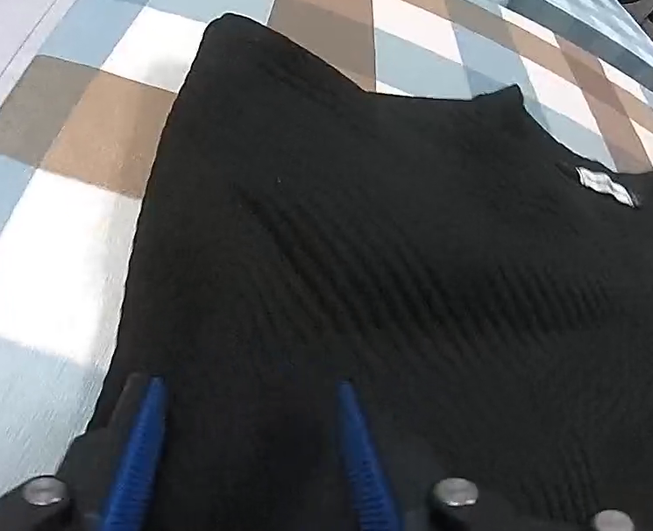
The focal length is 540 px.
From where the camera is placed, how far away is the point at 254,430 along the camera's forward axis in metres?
0.127

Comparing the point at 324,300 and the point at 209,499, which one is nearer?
the point at 209,499

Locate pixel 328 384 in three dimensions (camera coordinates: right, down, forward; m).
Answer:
(0.001, 0.032, 0.145)

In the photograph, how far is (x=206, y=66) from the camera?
0.643ft

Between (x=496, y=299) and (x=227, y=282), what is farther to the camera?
(x=496, y=299)

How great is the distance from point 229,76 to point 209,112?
0.024m

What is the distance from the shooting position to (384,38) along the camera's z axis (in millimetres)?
305

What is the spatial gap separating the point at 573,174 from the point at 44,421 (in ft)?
0.916

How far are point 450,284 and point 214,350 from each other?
0.083 meters

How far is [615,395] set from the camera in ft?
0.604

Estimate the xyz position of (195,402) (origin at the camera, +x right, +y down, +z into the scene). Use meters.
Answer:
(-0.031, 0.033, 0.125)

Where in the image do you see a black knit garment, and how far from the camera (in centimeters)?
[440, 268], 17.9 centimeters

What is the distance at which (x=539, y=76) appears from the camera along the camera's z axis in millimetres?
368

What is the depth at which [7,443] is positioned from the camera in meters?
0.120

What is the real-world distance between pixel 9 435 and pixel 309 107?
15.8 cm

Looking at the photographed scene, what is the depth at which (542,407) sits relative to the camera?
0.553 ft

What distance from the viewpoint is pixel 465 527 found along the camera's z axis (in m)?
0.068

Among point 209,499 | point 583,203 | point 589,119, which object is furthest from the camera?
point 589,119

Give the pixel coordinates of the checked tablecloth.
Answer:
(53, 225)
